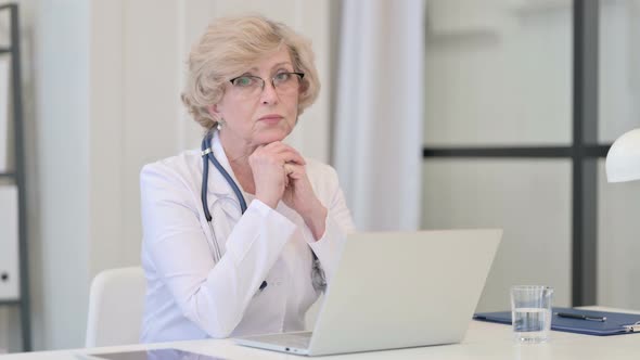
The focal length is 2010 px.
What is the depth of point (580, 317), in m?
4.512
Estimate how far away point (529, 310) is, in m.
3.773
